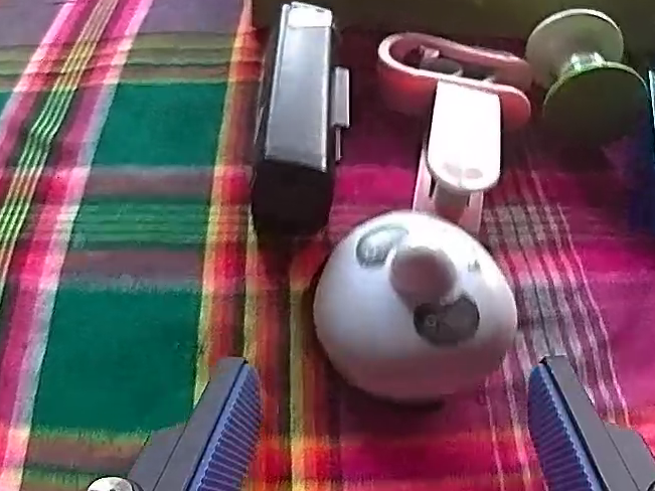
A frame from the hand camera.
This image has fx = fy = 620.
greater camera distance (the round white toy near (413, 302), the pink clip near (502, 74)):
the pink clip
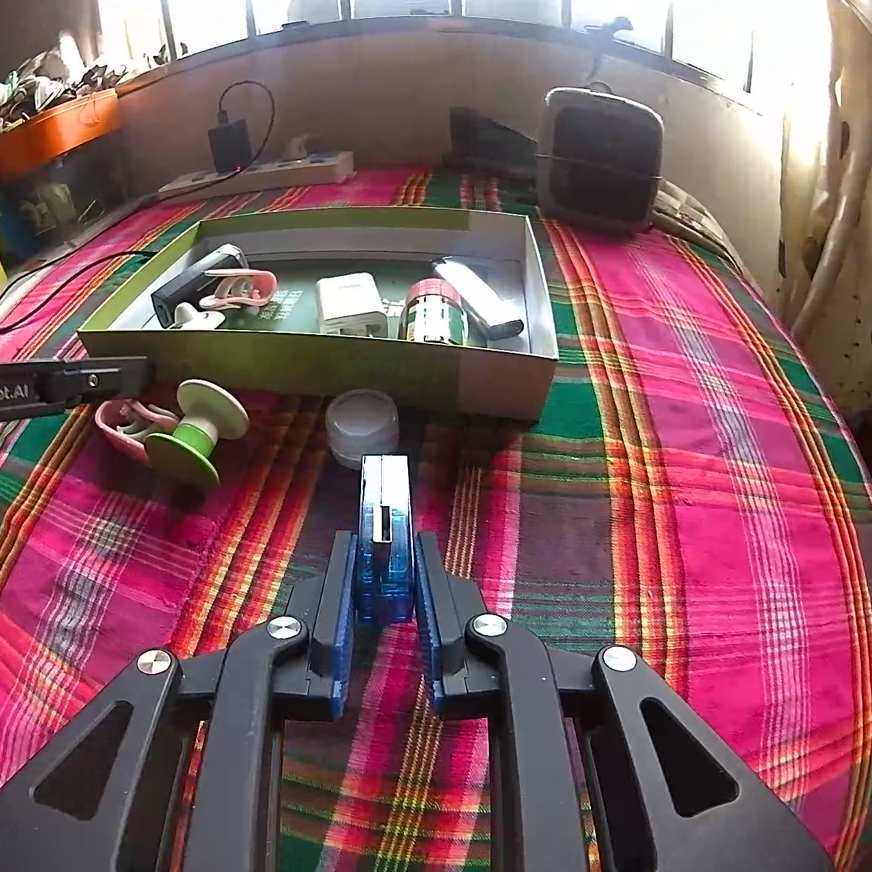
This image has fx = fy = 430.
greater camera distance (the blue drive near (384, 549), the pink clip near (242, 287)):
the pink clip
